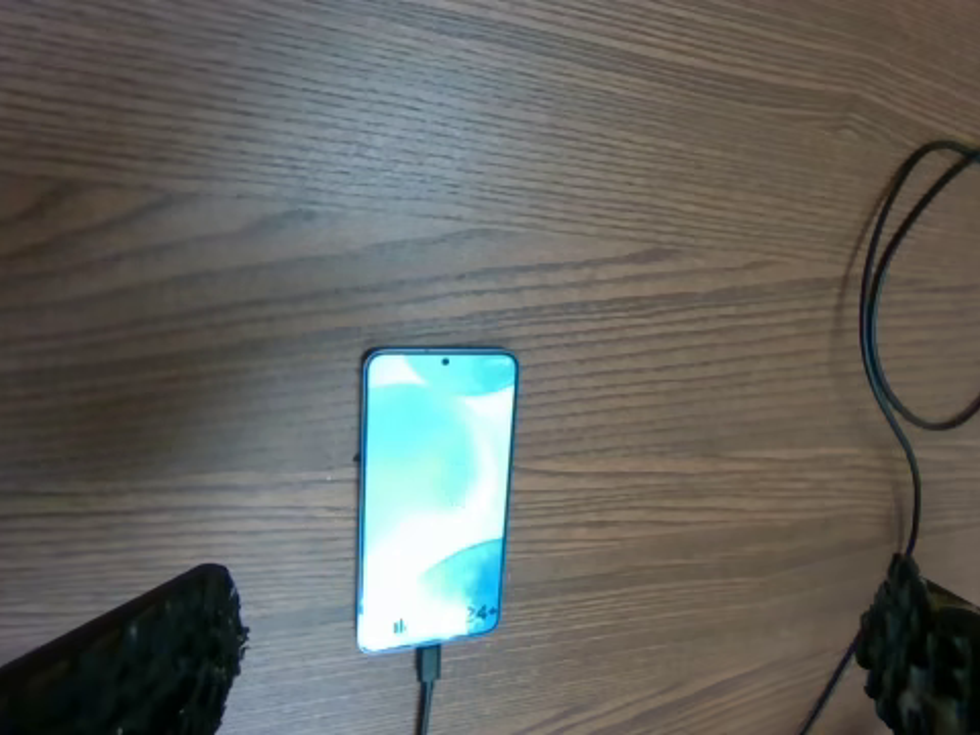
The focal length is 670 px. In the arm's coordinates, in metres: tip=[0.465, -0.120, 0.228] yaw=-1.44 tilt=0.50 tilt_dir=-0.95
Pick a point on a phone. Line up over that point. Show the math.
Phone: at (437, 397)
Going straight down, the gripper lands at: (340, 334)
Error right in the image ≈ 0.041 m
Error up in the image ≈ -0.032 m
Image right, in the arm's axes = (cos(yaw), sin(yaw)) = (cos(-1.44), sin(-1.44)) = (0.130, -0.991)
Image up, in the arm's axes = (-sin(yaw), cos(yaw)) = (0.991, 0.130)
Move = error right × image right + error up × image up = 0.041 × (0.130, -0.991) + (-0.032) × (0.991, 0.130) = (-0.026, -0.045) m
Goal = tip + move = (0.465, -0.120) + (-0.026, -0.045) = (0.439, -0.165) m
Length of the move = √((-0.026)² + (-0.045)²) = 0.052 m
Already lined up (within 0.02 m)? 0.052 ≥ 0.02, so no
